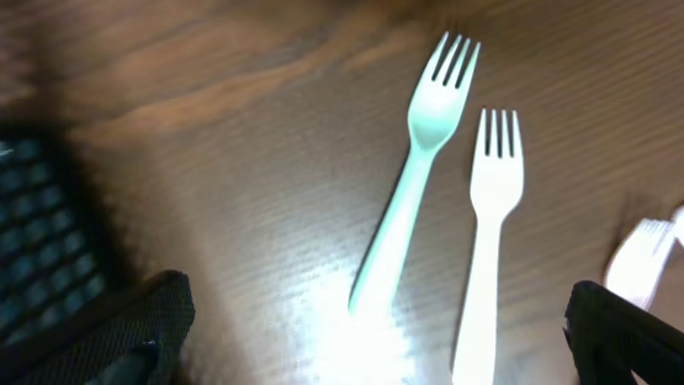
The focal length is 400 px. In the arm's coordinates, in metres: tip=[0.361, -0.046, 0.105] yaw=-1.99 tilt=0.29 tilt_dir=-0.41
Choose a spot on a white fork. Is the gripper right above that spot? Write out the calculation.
White fork: at (486, 237)
Going straight down, the gripper lands at: (377, 198)
Offset right in the image: about 0.058 m
Offset up in the image: about -0.020 m
Image right, in the arm's axes = (cos(yaw), sin(yaw)) = (cos(-1.99), sin(-1.99)) = (-0.407, -0.913)
Image up, in the arm's axes = (-sin(yaw), cos(yaw)) = (0.913, -0.407)
Move = offset right * image right + offset up * image up = 0.058 * (-0.407, -0.913) + (-0.020) * (0.913, -0.407) = (-0.042, -0.045) m
New position = tip + move = (0.361, -0.046) + (-0.042, -0.045) = (0.319, -0.091) m
Length of the move = sqrt((-0.042)^2 + (-0.045)^2) = 0.062 m
Lined up (within 0.02 m)? 0.062 >= 0.02, so no
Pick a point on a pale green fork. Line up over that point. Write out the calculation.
Pale green fork: at (415, 175)
Going straight down, the gripper lands at: (377, 198)
Offset right in the image: about 0.020 m
Offset up in the image: about 0.012 m
Image right, in the arm's axes = (cos(yaw), sin(yaw)) = (cos(-1.99), sin(-1.99)) = (-0.407, -0.913)
Image up, in the arm's axes = (-sin(yaw), cos(yaw)) = (0.913, -0.407)
Move = offset right * image right + offset up * image up = 0.020 * (-0.407, -0.913) + 0.012 * (0.913, -0.407) = (0.003, -0.023) m
New position = tip + move = (0.361, -0.046) + (0.003, -0.023) = (0.364, -0.069) m
Length of the move = sqrt(0.003^2 + (-0.023)^2) = 0.023 m
Lined up to begin with (within 0.02 m)? 0.023 >= 0.02, so no
